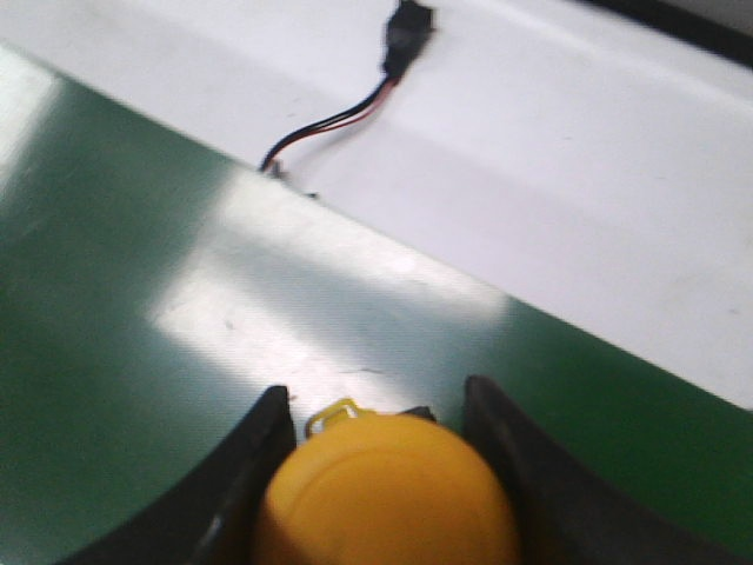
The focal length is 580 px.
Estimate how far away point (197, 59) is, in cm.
31.0
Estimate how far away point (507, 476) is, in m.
0.085
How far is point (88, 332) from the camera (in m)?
0.195
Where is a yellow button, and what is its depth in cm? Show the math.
Position in the image: (380, 489)
Endpoints: (267, 489), (501, 489)
Apparent span = 501 − 267 = 234 px
Real span ≈ 3.4 cm
Depth = focal length × real span / apparent span = 580 × 3.4 / 234 = 8.4 cm
